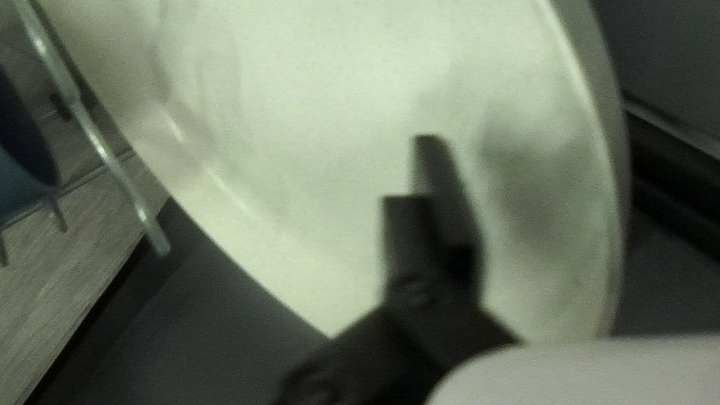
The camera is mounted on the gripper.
Measured from the camera, pixel (x=406, y=369) sits behind pixel (x=557, y=369) by 2.6 cm.
Between pixel (x=74, y=234) and pixel (x=303, y=192), the nearer to the camera turns out to be pixel (x=303, y=192).
Of pixel (x=298, y=205) and pixel (x=671, y=400), the one nearer the lens is pixel (x=671, y=400).
The vector from pixel (x=298, y=205) to pixel (x=303, y=192) has a length of 1.0 cm.
Judging by eye, pixel (x=154, y=169) is 31.8 cm from the camera.
